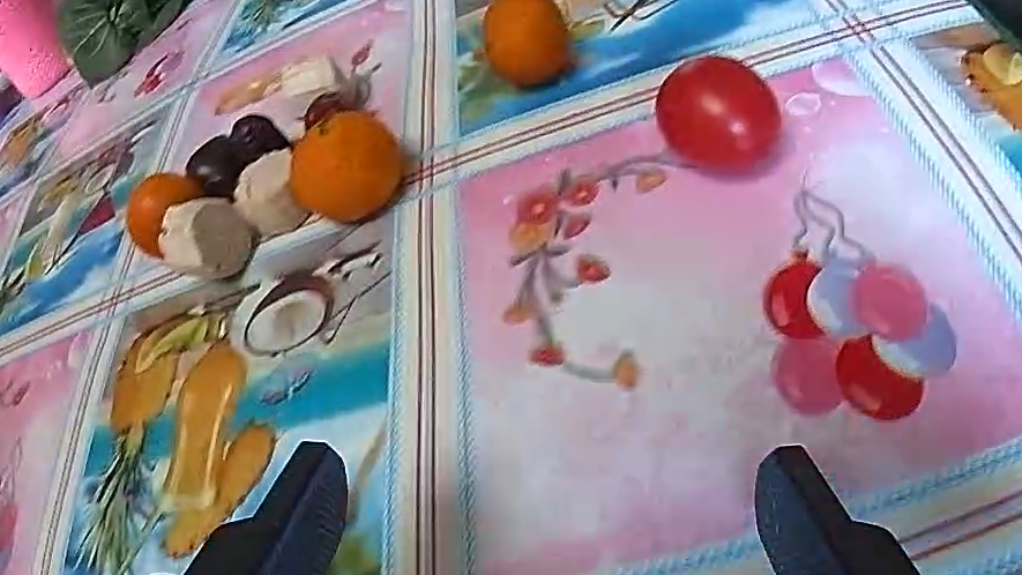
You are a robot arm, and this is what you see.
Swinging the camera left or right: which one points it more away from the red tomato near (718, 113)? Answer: Left
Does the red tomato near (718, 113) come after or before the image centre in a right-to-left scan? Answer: Before
